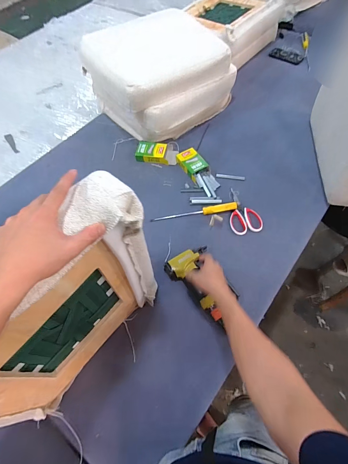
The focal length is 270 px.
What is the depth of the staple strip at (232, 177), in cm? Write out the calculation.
Edges: (215, 175), (245, 179)
Real span across the view: about 10.8 cm
Span in pixels = sqrt((245 - 215)^2 + (179 - 175)^2) = 30 px
Depth = focal length * real span / span in pixels = 270 * 10.8 / 30 = 97.2 cm
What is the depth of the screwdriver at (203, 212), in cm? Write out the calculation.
Edges: (151, 222), (238, 204)
Real span across the view: about 29.5 cm
Span in pixels = sqrt((238 - 151)^2 + (222 - 204)^2) = 89 px
Depth = focal length * real span / span in pixels = 270 * 29.5 / 89 = 89.5 cm
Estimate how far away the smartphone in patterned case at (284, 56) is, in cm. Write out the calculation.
Edges: (271, 50), (303, 61)
Real span across the view: about 16.8 cm
Span in pixels = sqrt((303 - 271)^2 + (61 - 50)^2) = 34 px
Depth = focal length * real span / span in pixels = 270 * 16.8 / 34 = 133.4 cm
